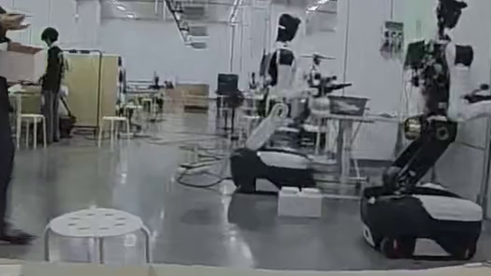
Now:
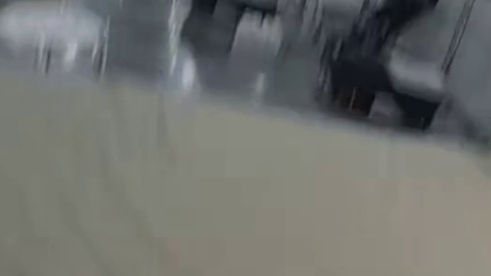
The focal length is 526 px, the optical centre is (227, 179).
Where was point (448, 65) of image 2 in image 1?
[484, 193]
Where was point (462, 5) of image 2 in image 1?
[484, 129]
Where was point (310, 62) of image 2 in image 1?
[352, 219]
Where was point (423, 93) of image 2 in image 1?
[461, 224]
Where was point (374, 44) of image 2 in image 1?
[406, 187]
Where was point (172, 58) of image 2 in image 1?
[225, 237]
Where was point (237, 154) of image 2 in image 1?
out of view
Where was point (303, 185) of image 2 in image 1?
out of view
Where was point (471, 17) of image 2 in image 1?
out of view
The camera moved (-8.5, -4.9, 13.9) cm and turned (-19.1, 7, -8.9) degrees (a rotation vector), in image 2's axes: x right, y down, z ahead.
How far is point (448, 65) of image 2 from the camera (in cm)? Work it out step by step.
Same point in image 1: (484, 193)
Lens distortion: too large to triangulate
Depth by eye ≈ 360.2 cm
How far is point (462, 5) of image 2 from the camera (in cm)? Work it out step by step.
Same point in image 1: (484, 129)
Lens distortion: too large to triangulate
Depth by eye ≈ 347.3 cm
